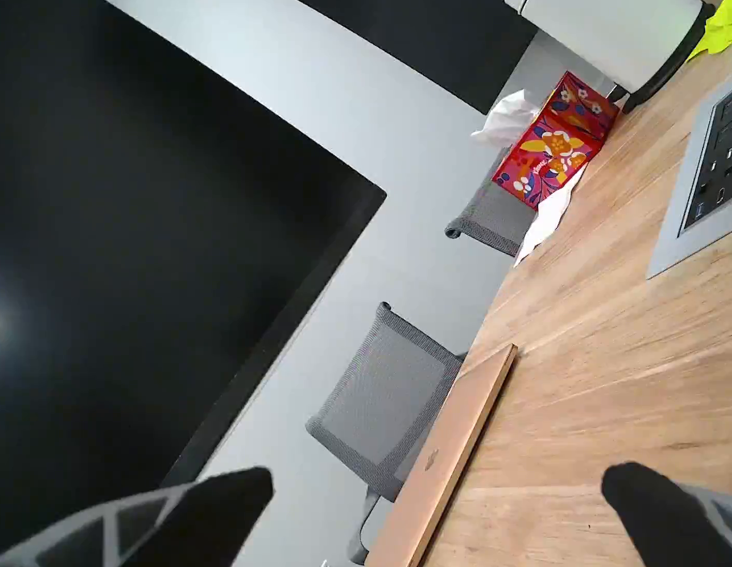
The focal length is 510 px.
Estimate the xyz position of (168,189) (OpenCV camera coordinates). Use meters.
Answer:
(-0.136, -0.066, 0.359)

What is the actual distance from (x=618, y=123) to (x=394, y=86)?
192.7 centimetres

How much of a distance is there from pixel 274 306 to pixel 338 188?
0.119 m

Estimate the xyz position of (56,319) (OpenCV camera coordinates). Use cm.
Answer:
(-18.1, 1.8, 29.4)

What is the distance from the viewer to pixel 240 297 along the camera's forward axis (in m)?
0.339

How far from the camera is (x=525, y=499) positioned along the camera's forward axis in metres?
0.352

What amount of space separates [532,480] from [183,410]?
0.837 feet

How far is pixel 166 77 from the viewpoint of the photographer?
40.4 cm

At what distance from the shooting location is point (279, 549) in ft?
7.238

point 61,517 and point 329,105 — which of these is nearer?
point 61,517

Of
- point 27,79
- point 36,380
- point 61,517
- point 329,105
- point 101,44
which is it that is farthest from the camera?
point 329,105

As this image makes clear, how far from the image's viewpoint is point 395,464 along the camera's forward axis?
4.453ft

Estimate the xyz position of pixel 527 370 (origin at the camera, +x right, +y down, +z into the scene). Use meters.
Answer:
(0.172, 0.090, 0.520)

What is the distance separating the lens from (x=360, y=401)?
137.3 centimetres

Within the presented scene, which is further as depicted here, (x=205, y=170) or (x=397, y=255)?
(x=397, y=255)

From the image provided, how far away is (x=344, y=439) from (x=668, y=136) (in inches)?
44.20

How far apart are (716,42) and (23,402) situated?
0.749m

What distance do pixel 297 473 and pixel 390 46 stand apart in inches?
72.15

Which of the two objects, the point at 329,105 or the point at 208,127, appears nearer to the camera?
the point at 208,127

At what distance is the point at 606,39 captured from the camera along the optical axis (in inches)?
27.06

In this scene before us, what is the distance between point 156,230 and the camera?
0.342 m

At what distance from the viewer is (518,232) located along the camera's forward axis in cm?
105.3

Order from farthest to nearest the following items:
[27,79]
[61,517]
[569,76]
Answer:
[569,76], [27,79], [61,517]
